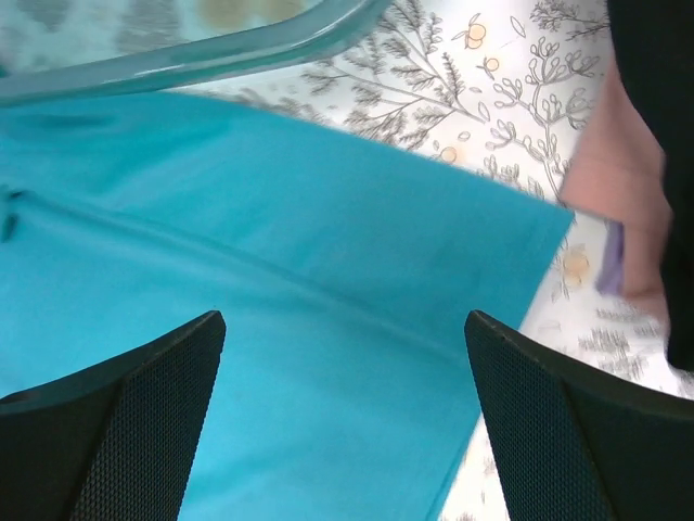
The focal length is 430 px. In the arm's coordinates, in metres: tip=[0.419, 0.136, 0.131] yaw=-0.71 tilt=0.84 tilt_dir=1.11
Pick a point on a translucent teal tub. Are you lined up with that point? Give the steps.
Translucent teal tub: at (63, 48)
Going straight down, the gripper lands at: (395, 284)
Gap right in the image ≈ -0.247 m
Gap up in the image ≈ 0.166 m
Image right, in the arm's axes = (cos(yaw), sin(yaw)) = (cos(-0.71), sin(-0.71)) = (0.758, -0.652)
Image up, in the arm's axes = (-sin(yaw), cos(yaw)) = (0.652, 0.758)
Move = gap right · image right + gap up · image up = -0.247 · (0.758, -0.652) + 0.166 · (0.652, 0.758) = (-0.079, 0.287) m
Target = tip + move = (0.419, 0.136) + (-0.079, 0.287) = (0.340, 0.423) m
Distance to move = √((-0.079)² + 0.287²) = 0.298 m
Lined up (within 0.02 m)? 0.298 ≥ 0.02, so no
